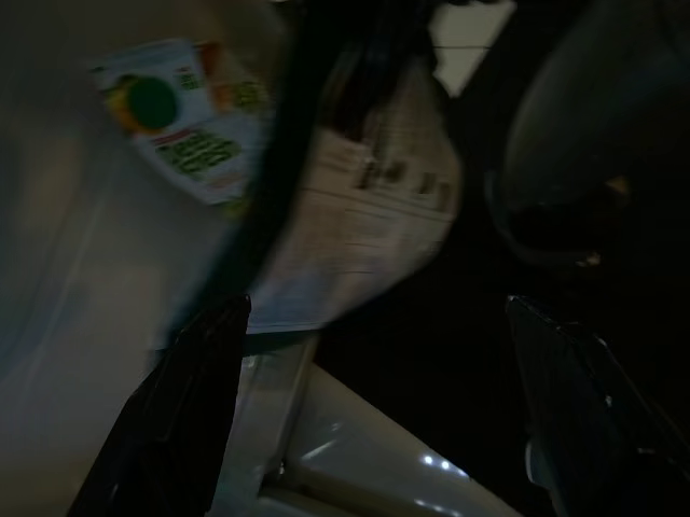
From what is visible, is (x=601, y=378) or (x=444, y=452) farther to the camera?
(x=444, y=452)

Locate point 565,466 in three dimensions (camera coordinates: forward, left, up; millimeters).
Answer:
(79, -41, -38)

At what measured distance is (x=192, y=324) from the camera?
0.093 metres

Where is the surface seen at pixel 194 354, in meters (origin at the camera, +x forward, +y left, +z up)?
(0.080, 0.028, -0.018)

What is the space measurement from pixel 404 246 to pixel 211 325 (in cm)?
18.8

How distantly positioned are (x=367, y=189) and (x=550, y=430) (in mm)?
153

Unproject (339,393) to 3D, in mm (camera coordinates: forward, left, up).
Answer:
(751, 9, -234)

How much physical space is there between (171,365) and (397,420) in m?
0.691

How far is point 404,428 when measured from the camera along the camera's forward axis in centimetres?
70.6

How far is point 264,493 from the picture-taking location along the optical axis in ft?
2.128

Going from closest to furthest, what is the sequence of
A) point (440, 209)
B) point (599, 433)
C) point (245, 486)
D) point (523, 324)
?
point (599, 433) → point (523, 324) → point (440, 209) → point (245, 486)

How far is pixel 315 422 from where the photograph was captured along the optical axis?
0.752m

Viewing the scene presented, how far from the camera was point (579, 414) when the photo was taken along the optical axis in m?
0.076

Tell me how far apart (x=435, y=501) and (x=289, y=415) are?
0.271m

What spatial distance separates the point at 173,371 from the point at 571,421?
0.239 ft

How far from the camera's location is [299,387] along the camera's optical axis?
752 mm

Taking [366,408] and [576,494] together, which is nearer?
[576,494]

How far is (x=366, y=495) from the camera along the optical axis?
0.701 meters

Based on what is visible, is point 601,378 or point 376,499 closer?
point 601,378

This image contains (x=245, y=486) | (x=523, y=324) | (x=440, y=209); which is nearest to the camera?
(x=523, y=324)

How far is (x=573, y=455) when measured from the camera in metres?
0.077

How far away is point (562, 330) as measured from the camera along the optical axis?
8.4 centimetres

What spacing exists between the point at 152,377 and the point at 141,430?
0.012 meters
